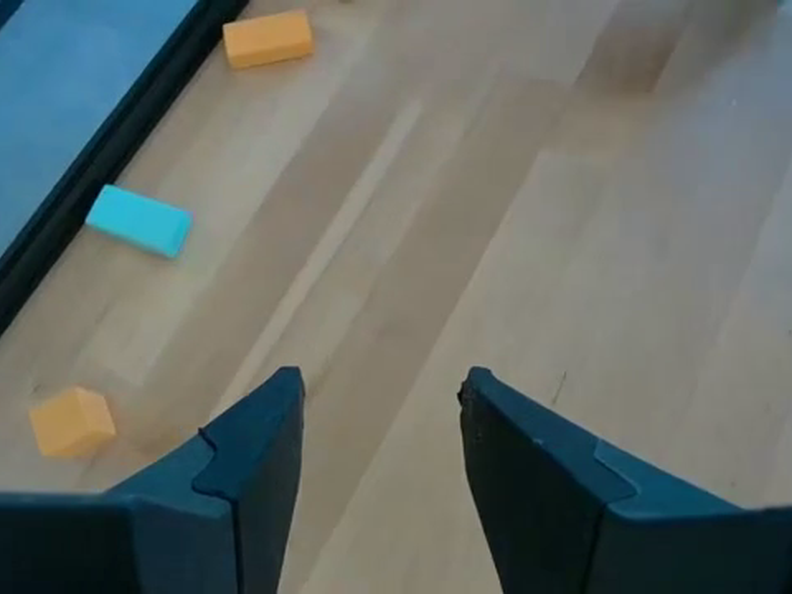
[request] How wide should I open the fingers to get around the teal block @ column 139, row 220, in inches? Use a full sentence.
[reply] The true width of the teal block @ column 139, row 220 is 1.2in.
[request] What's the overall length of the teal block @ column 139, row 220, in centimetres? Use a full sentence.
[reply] The object referred to as the teal block @ column 139, row 220 is roughly 6.6cm long.
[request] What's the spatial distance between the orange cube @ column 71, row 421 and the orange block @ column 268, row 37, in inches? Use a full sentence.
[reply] Going straight from the orange cube @ column 71, row 421 to the orange block @ column 268, row 37 covers 11.2in.
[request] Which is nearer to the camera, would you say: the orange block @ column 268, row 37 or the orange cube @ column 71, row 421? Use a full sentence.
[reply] Comparing how far the orange block @ column 268, row 37 and the orange cube @ column 71, row 421 are from the camera, the nearer is the orange cube.
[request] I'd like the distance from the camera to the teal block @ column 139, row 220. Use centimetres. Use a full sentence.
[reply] The teal block @ column 139, row 220 is at a depth of 34.3cm.
